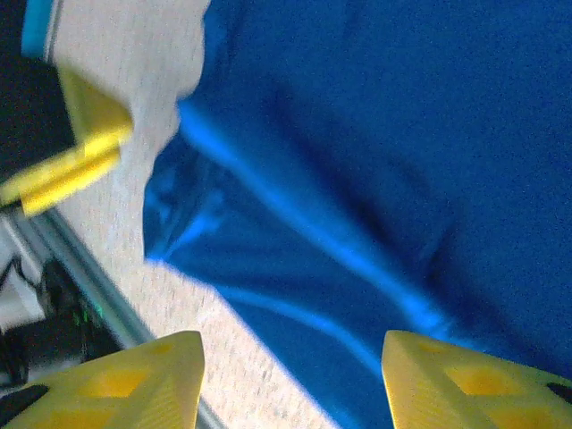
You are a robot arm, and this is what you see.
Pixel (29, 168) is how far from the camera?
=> 0.125 m
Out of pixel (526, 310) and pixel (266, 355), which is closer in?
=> Pixel (526, 310)
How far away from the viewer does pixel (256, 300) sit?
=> 0.229 m
